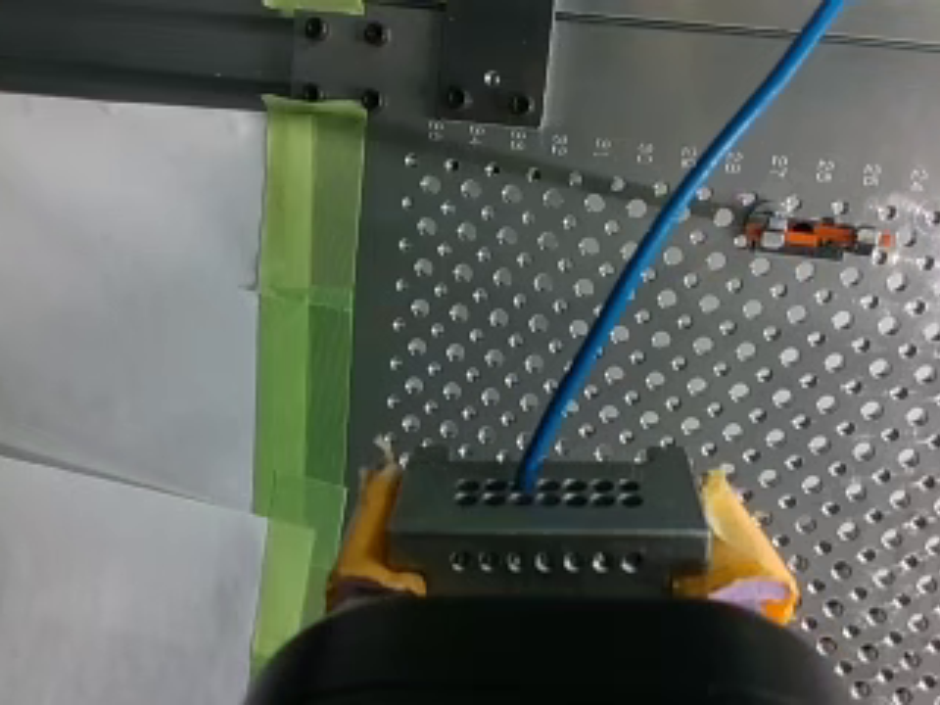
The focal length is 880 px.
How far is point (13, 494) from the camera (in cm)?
50.2
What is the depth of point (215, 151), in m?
0.441
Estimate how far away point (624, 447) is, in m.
0.436
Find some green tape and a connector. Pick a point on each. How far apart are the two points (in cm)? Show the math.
Green tape: pixel (306, 295), depth ~ 44.7 cm
Connector: pixel (818, 236), depth ~ 25.1 cm
Difference in the image plane ~ 19.6 cm
Depth difference = 44.7 - 25.1 = 19.6 cm
Distance = sqrt(difference in the image plane**2 + depth difference**2) = sqrt(19.6**2 + 19.6**2) = 27.7 cm
